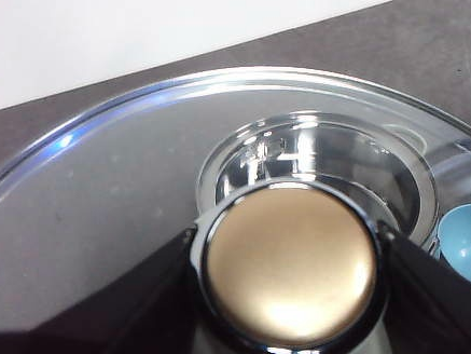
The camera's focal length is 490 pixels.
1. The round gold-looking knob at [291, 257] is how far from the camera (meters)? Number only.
0.100
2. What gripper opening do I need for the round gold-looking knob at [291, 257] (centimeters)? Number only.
3.5
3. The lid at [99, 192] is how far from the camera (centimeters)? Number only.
19.1
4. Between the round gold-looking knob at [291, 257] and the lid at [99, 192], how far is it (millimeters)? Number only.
117
